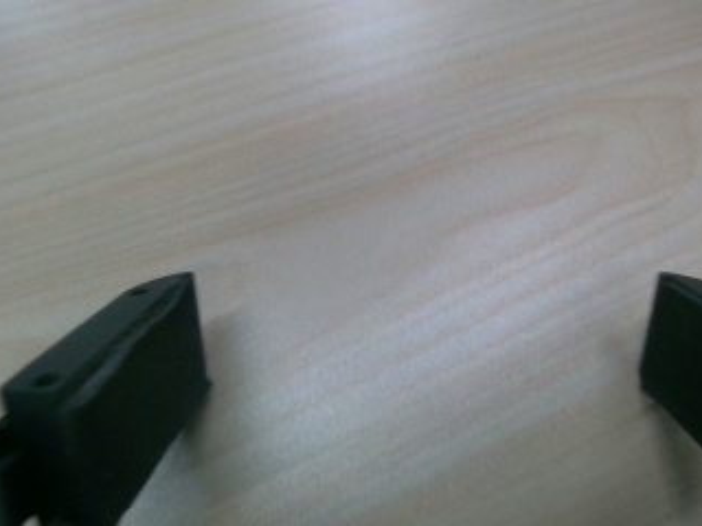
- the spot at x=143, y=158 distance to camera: 12.5 cm.
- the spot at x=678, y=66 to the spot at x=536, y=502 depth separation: 4.6 cm.
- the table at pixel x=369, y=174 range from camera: 12.1 cm.
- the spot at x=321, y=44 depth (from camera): 14.1 cm.
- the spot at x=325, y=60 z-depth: 13.8 cm.
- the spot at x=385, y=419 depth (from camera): 9.5 cm.
